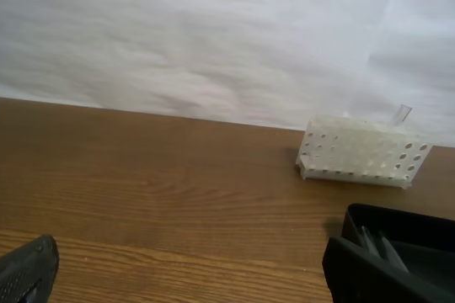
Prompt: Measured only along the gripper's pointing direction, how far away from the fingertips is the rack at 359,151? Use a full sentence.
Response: The along-axis distance from the fingertips to the rack works out to 338mm.

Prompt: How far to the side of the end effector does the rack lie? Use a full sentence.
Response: Relative to the jaws, the side-to-side position of the rack is 253mm right.

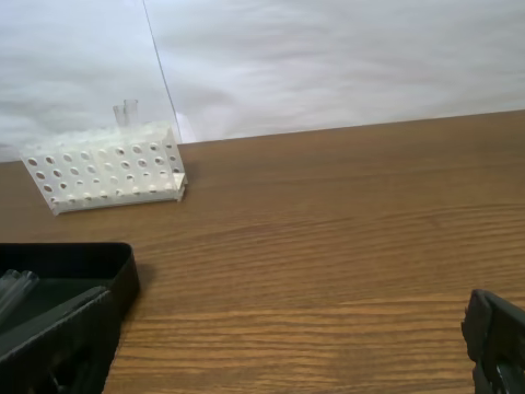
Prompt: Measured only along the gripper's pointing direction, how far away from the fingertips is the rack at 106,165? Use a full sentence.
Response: The along-axis distance from the fingertips to the rack at 106,165 works out to 342mm.

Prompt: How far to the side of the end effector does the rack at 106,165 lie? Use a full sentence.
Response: Relative to the jaws, the side-to-side position of the rack at 106,165 is 240mm left.

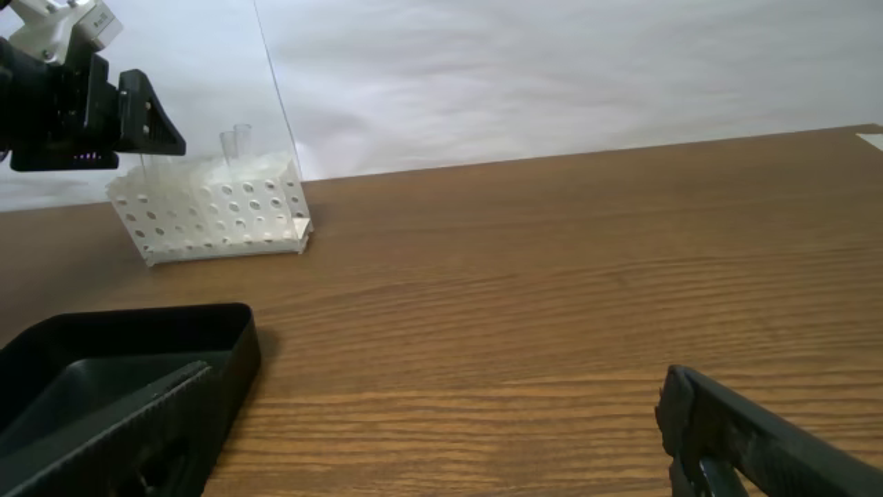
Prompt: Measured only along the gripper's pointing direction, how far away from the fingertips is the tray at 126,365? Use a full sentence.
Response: The along-axis distance from the fingertips to the tray at 126,365 works out to 194mm.

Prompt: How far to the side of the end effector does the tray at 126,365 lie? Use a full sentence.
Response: Relative to the jaws, the side-to-side position of the tray at 126,365 is 254mm left.

